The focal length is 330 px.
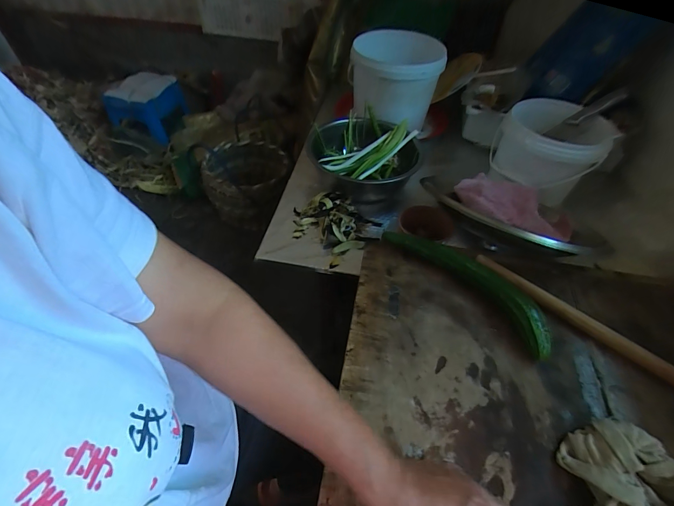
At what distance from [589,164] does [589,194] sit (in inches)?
10.18

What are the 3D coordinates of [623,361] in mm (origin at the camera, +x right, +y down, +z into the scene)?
(370, 140, 427)

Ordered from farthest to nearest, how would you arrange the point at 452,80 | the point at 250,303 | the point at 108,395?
the point at 452,80 → the point at 250,303 → the point at 108,395

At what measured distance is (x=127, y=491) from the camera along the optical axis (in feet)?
0.647

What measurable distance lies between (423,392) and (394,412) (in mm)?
44

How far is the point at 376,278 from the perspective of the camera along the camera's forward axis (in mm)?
509

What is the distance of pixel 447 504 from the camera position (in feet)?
0.804

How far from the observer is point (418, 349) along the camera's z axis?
0.435 metres

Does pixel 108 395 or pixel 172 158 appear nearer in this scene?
pixel 108 395

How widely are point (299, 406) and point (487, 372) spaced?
273 millimetres

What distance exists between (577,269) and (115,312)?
2.057 feet

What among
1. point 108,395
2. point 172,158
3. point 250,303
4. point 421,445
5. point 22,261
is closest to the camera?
point 22,261

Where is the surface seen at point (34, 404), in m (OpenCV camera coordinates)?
(-0.151, 0.076, 0.165)

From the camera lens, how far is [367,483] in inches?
9.74

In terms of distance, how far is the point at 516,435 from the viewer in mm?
374

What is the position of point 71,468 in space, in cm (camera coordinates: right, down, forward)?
(-14.1, 11.5, 17.5)

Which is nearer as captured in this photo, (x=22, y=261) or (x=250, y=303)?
(x=22, y=261)

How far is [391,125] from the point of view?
81.5cm

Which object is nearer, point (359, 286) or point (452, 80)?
point (359, 286)

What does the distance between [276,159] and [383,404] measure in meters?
1.162

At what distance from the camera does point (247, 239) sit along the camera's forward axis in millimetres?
1417

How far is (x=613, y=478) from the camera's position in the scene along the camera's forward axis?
0.318 m

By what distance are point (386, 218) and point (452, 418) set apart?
0.424m
